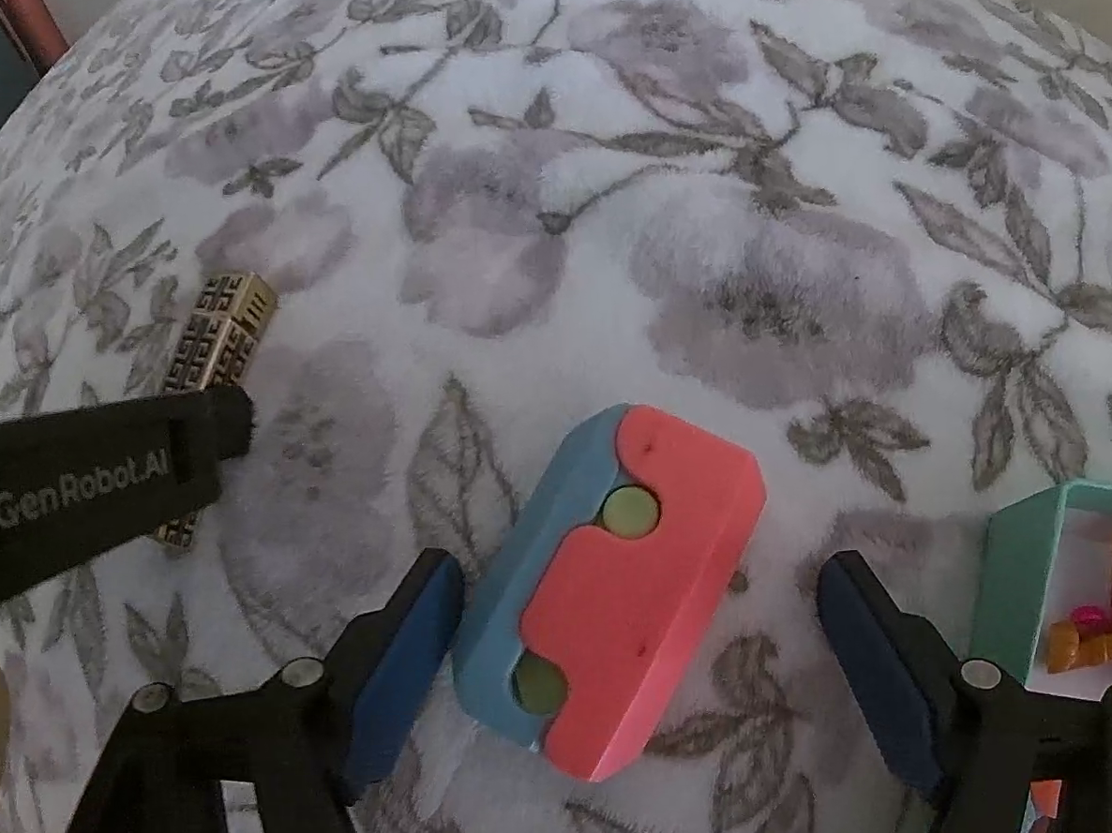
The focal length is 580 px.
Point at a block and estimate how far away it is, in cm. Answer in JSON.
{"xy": [615, 594], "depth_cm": 9.9}
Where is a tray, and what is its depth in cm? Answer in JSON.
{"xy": [1014, 545], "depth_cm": 10.1}
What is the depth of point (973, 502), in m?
0.12
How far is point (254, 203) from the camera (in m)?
0.16
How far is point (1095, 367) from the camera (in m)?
0.13
